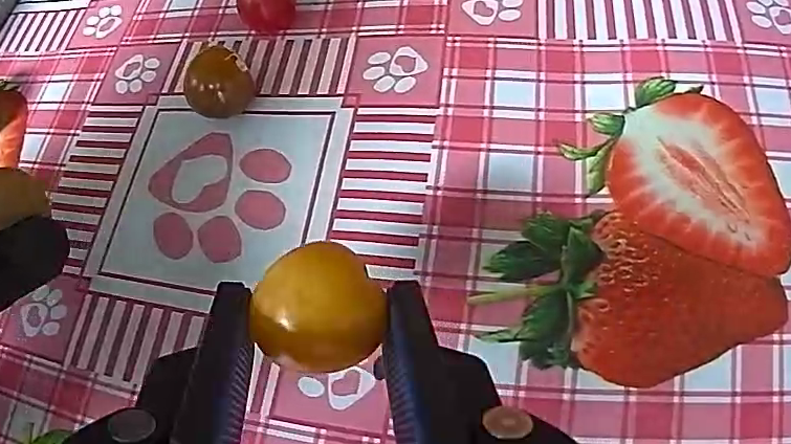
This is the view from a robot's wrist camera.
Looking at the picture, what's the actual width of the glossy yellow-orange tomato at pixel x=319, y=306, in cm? 2.3 centimetres
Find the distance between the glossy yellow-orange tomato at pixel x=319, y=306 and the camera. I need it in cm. 10.6 centimetres
